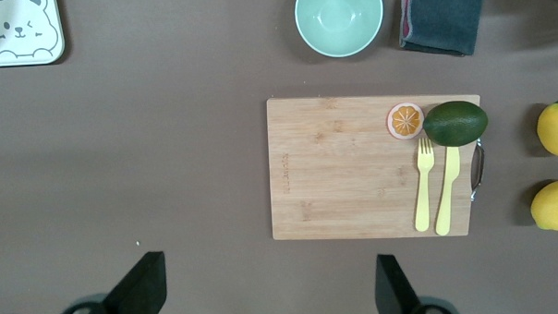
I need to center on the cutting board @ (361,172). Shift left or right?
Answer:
right
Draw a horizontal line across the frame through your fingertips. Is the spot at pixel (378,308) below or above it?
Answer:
below
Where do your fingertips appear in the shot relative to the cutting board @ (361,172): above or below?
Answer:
below
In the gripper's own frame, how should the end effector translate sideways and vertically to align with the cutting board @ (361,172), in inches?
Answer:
right: 4.6; down: 2.0
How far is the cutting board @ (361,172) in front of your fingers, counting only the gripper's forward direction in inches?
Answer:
15.9
